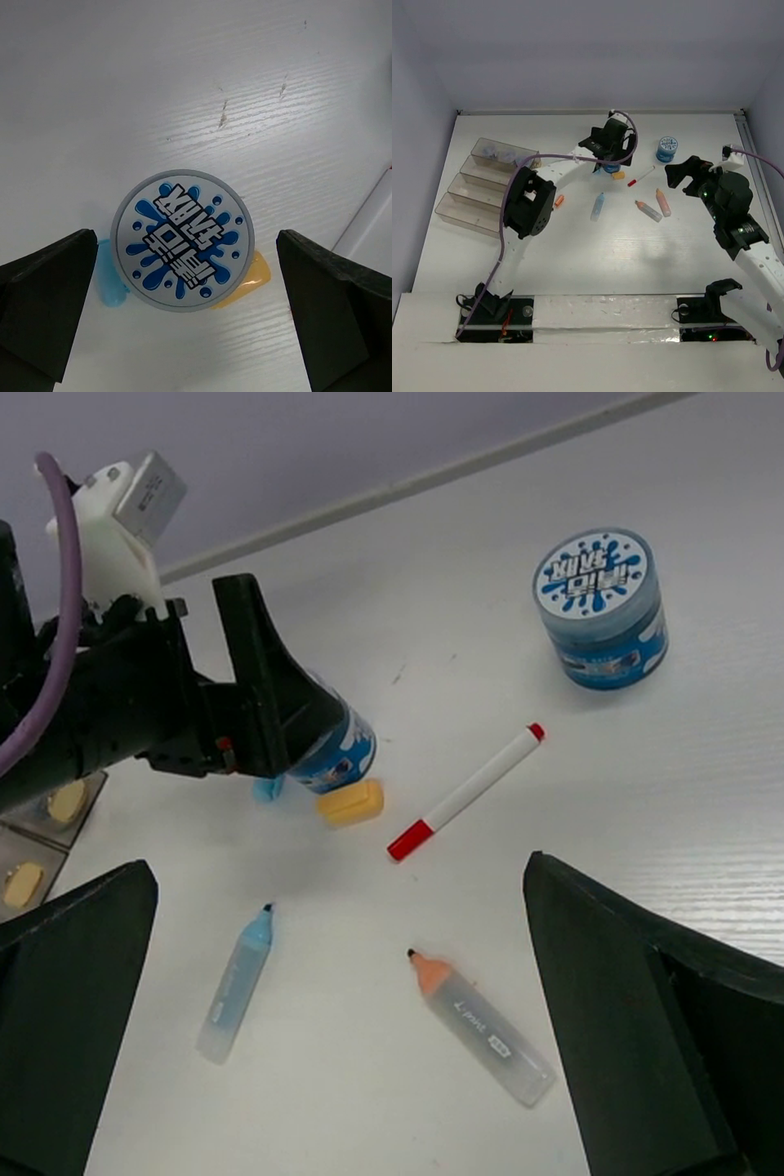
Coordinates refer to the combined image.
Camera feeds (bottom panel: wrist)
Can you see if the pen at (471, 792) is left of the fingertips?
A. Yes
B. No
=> B
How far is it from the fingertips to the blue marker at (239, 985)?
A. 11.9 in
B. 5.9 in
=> A
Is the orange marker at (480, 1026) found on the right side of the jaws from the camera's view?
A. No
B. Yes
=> B
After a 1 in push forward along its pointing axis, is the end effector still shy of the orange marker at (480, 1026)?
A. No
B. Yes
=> B
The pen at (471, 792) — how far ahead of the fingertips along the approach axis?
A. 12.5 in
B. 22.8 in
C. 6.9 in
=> C
